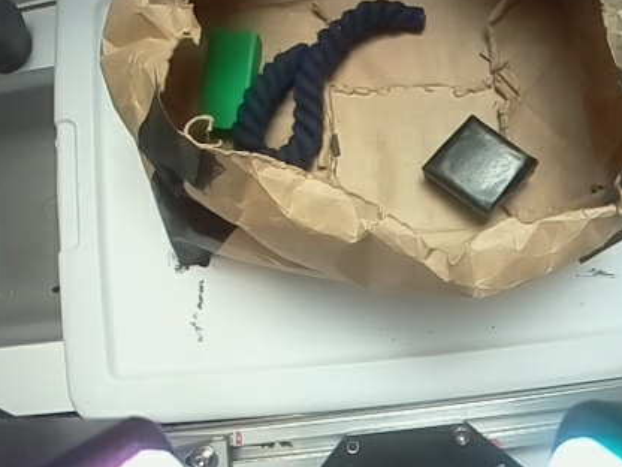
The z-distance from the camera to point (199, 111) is 30.3 centimeters.
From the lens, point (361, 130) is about 30.8 centimeters away.
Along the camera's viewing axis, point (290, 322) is 29.3 centimeters out.
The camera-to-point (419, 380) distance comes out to 28.0 centimeters.
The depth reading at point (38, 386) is 32.6 centimeters.
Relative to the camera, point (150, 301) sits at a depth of 30.4 centimeters.
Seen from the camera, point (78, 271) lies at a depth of 31.0 centimeters.
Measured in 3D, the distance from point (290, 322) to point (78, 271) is 13.5 centimeters.
